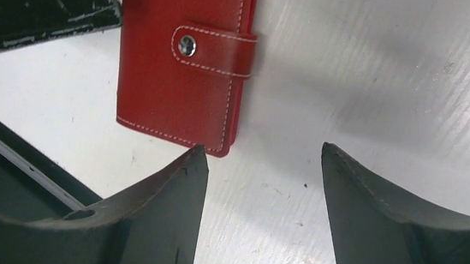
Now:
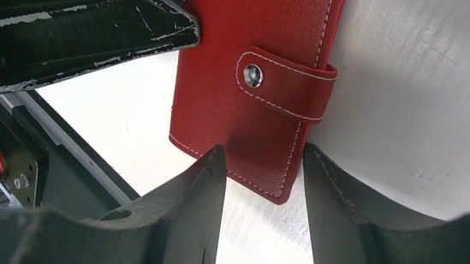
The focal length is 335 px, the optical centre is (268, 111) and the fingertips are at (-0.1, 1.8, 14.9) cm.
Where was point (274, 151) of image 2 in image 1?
[212, 109]
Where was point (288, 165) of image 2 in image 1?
[226, 119]
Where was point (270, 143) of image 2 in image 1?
[209, 102]
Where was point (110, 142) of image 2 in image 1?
[54, 138]
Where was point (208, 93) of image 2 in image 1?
[149, 70]
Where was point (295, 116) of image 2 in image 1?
[227, 74]
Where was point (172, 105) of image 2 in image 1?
[117, 89]
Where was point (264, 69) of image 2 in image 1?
[197, 39]
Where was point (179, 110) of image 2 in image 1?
[124, 91]
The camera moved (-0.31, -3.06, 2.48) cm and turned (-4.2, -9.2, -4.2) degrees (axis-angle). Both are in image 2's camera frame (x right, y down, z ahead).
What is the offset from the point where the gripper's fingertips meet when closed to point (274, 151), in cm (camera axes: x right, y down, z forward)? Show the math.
Match in image 1: (212, 109)
Lens distortion: small
Without the rotation = (212, 109) rotated by (4.2, 9.2, 4.2) degrees = (267, 82)
Disparity in y = 82 - 151 = -69 px
Pixels from centre = 82 - 111 = -29 px
Depth = (focal length · move down - pixels from centre · move ahead) / disparity = (335 · (-3.06) - (-29) · 2.48) / (-69) = (-1025.1 - (-71.92)) / (-69) = -953.18 / (-69) = 13.8 cm
Right of the camera = (x - centre x) · depth / focal length = (274 - 268) · 13.8 / 335 = 0.2 cm
Down from the camera = (y - centre y) · depth / focal length = (151 - 111) · 13.8 / 335 = 1.6 cm
Offset = (right, down, depth) - fingertips = (0.2, 1.6, 13.8) - (-0.1, 1.8, 14.9) = (0.3, -0.2, -1.1) cm
Is that point where the fingertips would close? yes
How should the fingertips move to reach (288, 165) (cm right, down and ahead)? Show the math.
Match in image 1: (226, 119)
Lens distortion: small
Without the rotation = (226, 119) rotated by (4.2, 9.2, 4.2) degrees = (280, 93)
Disparity in y = 93 - 165 = -72 px
Pixels from centre = 93 - 111 = -18 px
Depth = (focal length · move down - pixels from centre · move ahead) / disparity = (335 · (-3.06) - (-18) · 2.48) / (-72) = (-1025.1 - (-44.64)) / (-72) = -980.46 / (-72) = 13.6 cm
Right of the camera = (x - centre x) · depth / focal length = (288 - 268) · 13.6 / 335 = 0.8 cm
Down from the camera = (y - centre y) · depth / focal length = (165 - 111) · 13.6 / 335 = 2.2 cm
Offset = (right, down, depth) - fingertips = (0.8, 2.2, 13.6) - (-0.1, 1.8, 14.9) = (0.9, 0.4, -1.3) cm
Is that point where the fingertips would close? yes
